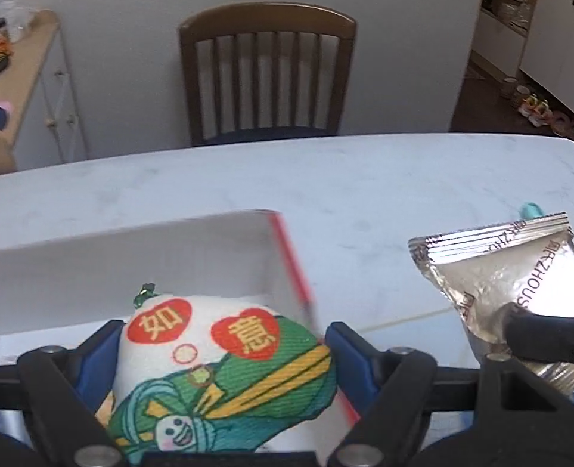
The surface at (52, 252) closer than the surface at (60, 201)? -> yes
How far is the surface at (67, 192) from me, looking through this camera? Report lengths in inches. -> 19.9 in
Which is nearer to the camera, would you say: the surface at (573, 152) or the surface at (348, 174)? -> the surface at (348, 174)
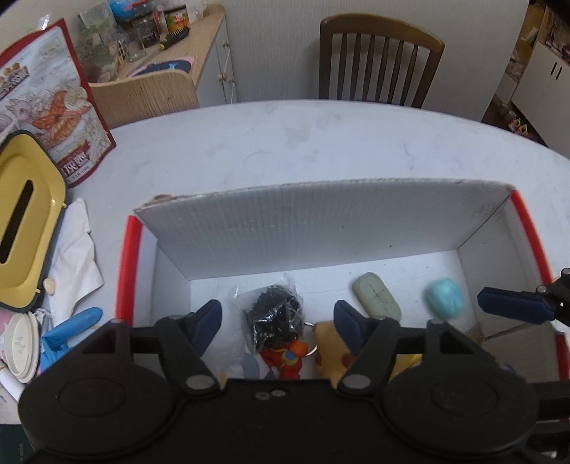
The surface at (429, 303) closer than the surface at (355, 227)? -> no
How far is the surface at (172, 130) from me, looking through this camera? Report lengths in inches. -> 13.0 in
Which is nearer to the camera, would you say: the surface at (392, 127) or the surface at (317, 233)? -> the surface at (317, 233)
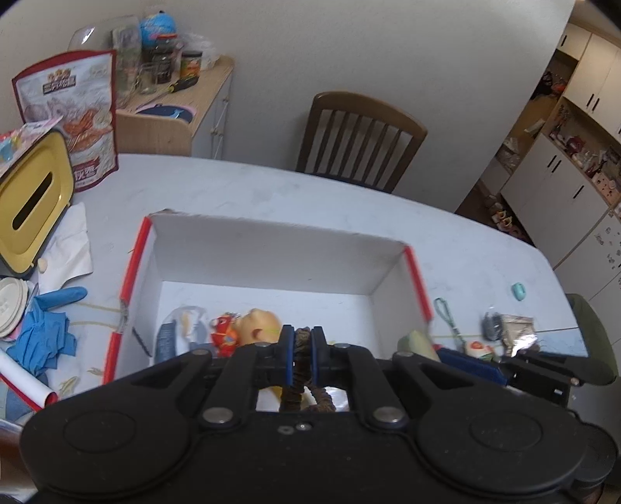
The surface at (466, 364) closer than the surface at (290, 44)? -> yes
How far is the surface at (515, 423) from me, looking through this camera? Report lengths in inches. -> 1.8 in
Which is nearer to the camera, would you say: the surface at (420, 389) or the surface at (445, 323)? -> the surface at (420, 389)
